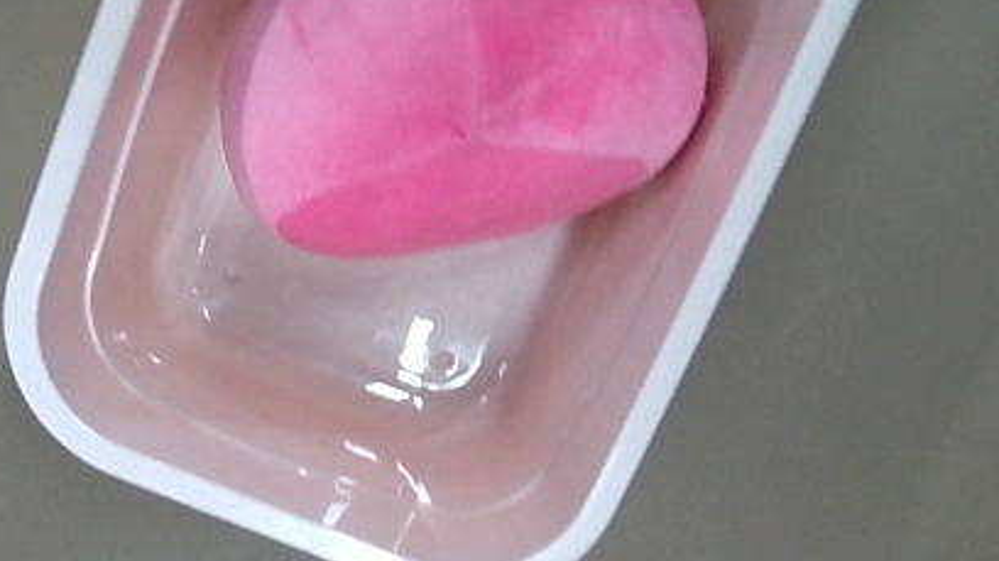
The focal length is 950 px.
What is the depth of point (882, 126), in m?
0.477
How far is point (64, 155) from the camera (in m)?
0.330
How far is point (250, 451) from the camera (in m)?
0.388
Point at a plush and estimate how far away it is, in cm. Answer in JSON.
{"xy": [471, 55], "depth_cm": 33.1}
